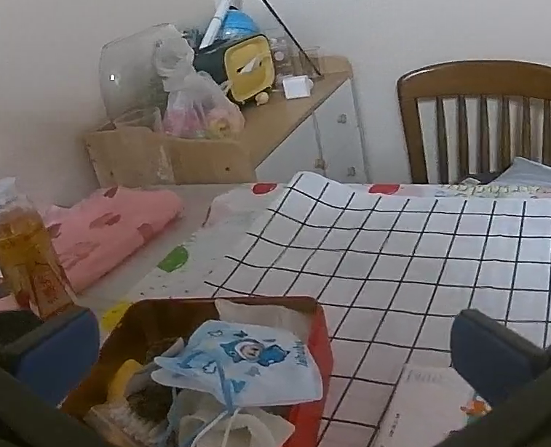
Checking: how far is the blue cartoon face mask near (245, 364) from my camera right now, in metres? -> 0.35 metres.
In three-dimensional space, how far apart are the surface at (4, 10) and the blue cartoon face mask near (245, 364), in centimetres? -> 78 centimetres.
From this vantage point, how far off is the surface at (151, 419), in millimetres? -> 377 millimetres.
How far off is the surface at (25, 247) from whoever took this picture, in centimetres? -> 52 centimetres.
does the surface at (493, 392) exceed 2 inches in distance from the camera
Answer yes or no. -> Yes.
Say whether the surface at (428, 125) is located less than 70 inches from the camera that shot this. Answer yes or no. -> Yes.
